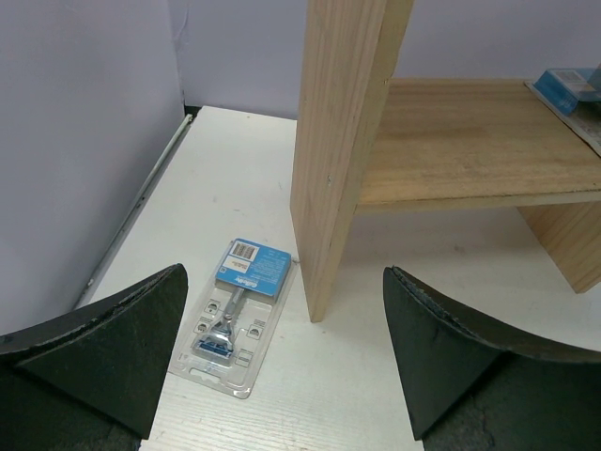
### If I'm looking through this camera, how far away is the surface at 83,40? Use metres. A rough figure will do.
It's roughly 0.42 metres from the lens.

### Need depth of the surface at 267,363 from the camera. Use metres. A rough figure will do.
0.42 metres.

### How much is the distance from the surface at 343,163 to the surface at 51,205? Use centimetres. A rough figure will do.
34 centimetres or so.

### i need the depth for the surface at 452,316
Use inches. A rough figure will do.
It's about 4 inches away.

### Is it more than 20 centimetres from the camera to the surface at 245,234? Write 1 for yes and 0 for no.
1

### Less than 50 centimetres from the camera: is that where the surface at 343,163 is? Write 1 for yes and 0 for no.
1

